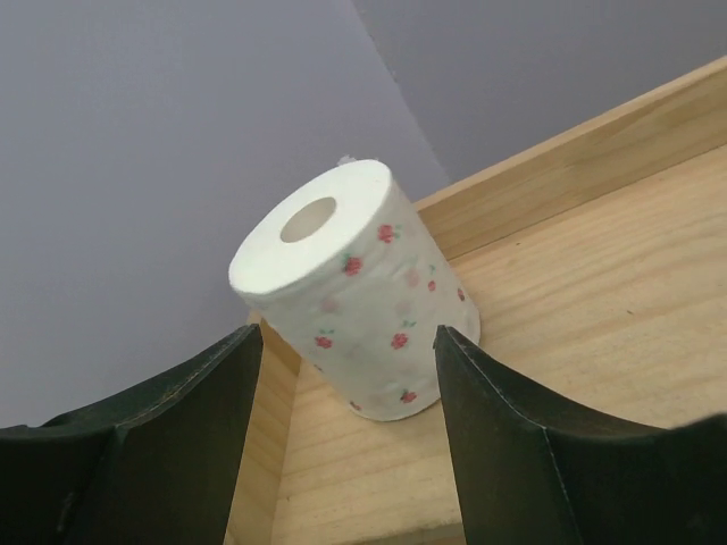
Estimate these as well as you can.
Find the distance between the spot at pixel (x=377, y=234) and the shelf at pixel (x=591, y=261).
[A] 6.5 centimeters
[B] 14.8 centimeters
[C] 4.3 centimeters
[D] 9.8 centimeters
B
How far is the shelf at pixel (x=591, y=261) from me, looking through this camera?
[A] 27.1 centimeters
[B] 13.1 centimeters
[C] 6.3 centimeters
A
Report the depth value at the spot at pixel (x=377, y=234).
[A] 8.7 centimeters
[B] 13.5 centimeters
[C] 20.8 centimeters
C
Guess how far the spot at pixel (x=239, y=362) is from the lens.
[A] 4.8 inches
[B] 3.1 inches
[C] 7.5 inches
A
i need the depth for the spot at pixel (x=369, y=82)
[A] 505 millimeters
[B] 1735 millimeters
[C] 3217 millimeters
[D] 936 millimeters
A
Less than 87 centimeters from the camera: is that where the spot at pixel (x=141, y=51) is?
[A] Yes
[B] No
A
